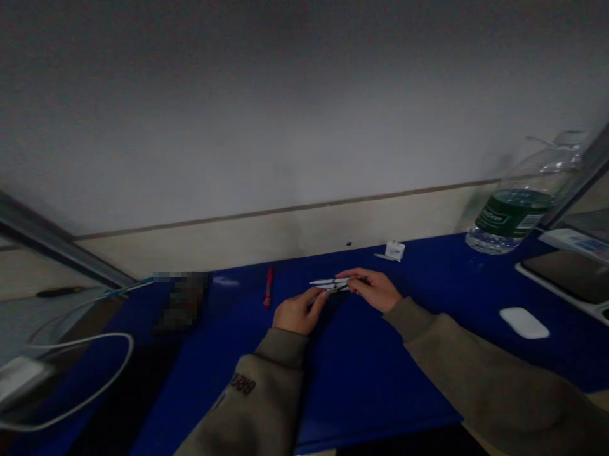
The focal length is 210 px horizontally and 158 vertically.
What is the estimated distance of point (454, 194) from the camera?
452 mm

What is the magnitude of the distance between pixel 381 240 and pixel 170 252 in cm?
53.1

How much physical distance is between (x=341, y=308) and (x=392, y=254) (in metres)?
0.205

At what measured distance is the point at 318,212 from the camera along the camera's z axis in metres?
0.458

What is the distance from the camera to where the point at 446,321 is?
0.275 meters

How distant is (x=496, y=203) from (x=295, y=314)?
50.4 centimetres

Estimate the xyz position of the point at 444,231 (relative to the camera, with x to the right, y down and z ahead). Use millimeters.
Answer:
(386, 12, 527)

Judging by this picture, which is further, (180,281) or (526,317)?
(180,281)

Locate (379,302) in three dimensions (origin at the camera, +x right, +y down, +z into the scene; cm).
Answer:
(12.2, 15.9, 31.7)

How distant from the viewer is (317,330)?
14.17 inches

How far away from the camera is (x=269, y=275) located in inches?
19.94

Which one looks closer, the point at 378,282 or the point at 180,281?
the point at 378,282

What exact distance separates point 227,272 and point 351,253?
32.5cm

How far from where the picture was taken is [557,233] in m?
0.437

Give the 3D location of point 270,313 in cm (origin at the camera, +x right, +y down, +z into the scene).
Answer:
(-6.7, 23.0, 42.4)

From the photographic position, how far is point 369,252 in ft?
1.776

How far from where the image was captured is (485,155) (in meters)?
0.398

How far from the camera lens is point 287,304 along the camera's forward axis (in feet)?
1.158

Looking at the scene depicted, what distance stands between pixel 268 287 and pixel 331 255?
0.614ft

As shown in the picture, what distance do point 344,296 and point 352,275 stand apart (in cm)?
7.0
